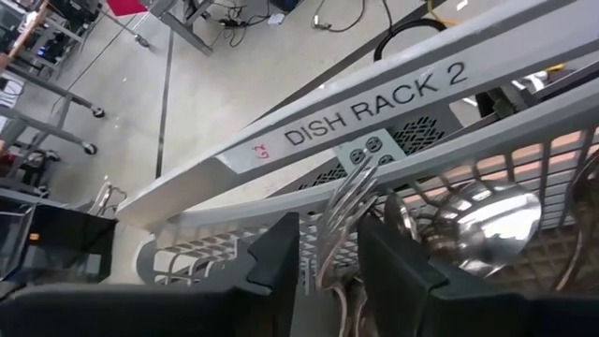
Operator: I need the distance from the fingertips to the fork at x=342, y=215. Tell me briefly.
Robot: roughly 1.8cm
